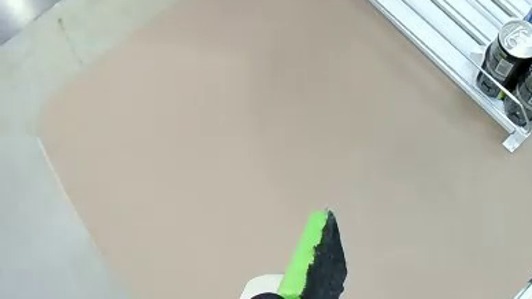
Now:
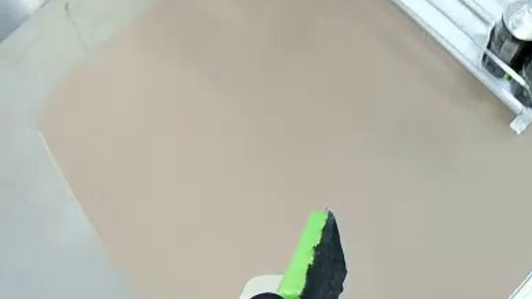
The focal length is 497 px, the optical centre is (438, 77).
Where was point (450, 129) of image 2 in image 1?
[444, 146]
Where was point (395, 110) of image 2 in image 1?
[391, 127]
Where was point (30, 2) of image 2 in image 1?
[22, 15]
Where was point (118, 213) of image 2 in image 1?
[114, 221]
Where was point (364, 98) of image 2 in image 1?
[360, 114]
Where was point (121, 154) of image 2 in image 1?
[118, 163]
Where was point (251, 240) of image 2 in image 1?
[247, 252]
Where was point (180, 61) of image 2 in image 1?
[179, 73]
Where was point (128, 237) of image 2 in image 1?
[123, 246]
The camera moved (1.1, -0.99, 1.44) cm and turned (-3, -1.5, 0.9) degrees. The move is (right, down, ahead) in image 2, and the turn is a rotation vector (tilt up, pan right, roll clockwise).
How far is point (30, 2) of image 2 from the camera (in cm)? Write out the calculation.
Same point in image 1: (22, 15)
Lens distortion: too large to triangulate
Depth by eye ≈ 146.7 cm
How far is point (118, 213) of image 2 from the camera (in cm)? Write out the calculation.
Same point in image 1: (114, 221)
Lens distortion: too large to triangulate
Depth by eye ≈ 49.5 cm
